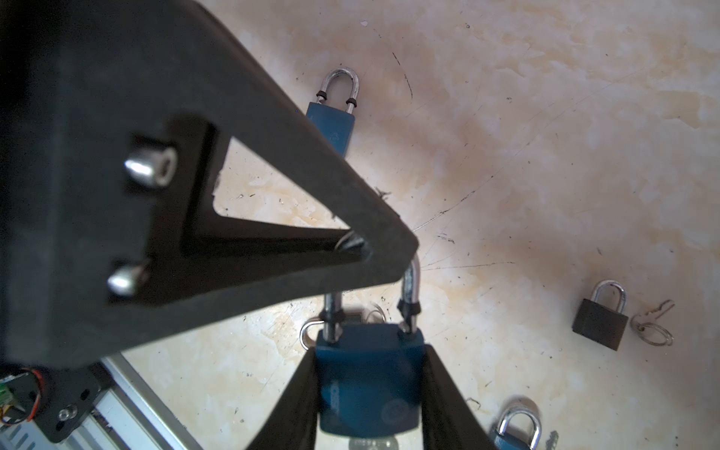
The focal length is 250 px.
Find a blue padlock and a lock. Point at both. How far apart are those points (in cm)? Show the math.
Blue padlock: pixel (513, 410), depth: about 21.2 cm
Lock: pixel (598, 322), depth: about 20.4 cm
Difference in the image plane: about 9.6 cm
Depth difference = 21.2 - 20.4 = 0.8 cm
Straight-line distance = sqrt(difference in the image plane^2 + depth difference^2) = sqrt(9.6^2 + 0.8^2) = 9.6 cm
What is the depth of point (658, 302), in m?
0.212
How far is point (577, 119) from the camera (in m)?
0.227
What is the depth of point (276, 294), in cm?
6.3
